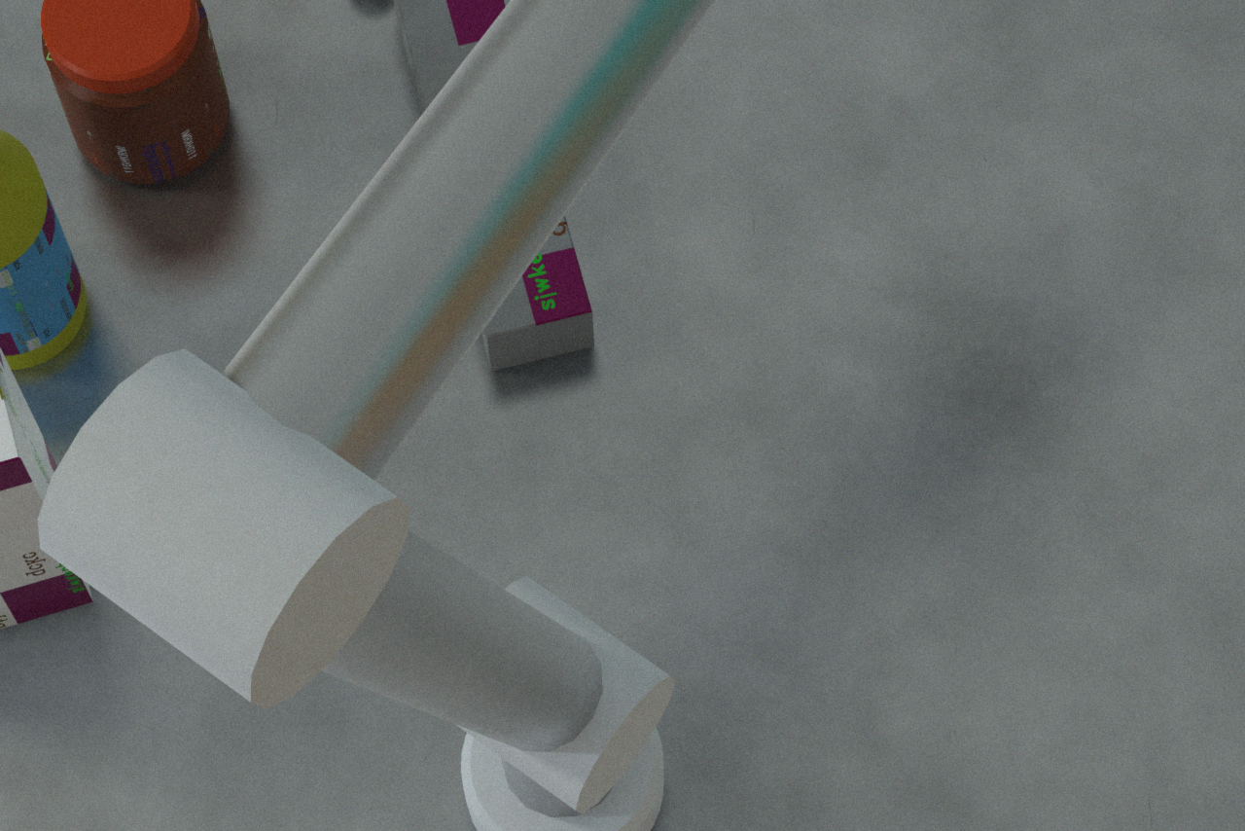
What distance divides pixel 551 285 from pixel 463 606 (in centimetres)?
42.7

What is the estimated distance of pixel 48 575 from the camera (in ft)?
4.196

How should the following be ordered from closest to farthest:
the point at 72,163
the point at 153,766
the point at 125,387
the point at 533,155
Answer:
the point at 125,387 → the point at 533,155 → the point at 153,766 → the point at 72,163

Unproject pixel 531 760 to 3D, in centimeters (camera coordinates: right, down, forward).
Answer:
(-3.4, 12.8, 115.0)

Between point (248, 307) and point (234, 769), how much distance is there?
0.699ft

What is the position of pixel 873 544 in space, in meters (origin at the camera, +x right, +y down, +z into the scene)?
(0.108, 0.055, 1.323)

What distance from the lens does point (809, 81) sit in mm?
1414

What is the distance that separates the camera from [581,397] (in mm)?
1353

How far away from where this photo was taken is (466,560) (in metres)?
1.324

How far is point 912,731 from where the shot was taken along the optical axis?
1290mm

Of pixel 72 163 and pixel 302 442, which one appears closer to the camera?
pixel 302 442

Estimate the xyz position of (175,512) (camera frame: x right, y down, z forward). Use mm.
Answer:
(-107, 23, 742)

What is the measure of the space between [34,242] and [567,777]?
0.335 m

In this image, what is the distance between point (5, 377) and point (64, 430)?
14.4cm

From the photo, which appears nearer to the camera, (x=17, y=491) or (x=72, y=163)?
(x=17, y=491)

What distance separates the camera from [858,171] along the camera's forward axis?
139.5cm

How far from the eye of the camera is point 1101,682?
1.297 metres

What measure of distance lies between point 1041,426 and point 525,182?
21.92 inches

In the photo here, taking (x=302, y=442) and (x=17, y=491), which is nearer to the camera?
(x=302, y=442)

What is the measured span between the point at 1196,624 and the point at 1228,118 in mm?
245

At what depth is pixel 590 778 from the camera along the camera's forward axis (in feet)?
3.761

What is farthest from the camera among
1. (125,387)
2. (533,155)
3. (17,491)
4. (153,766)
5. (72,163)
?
(72,163)

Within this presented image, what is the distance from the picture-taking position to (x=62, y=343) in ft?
4.471
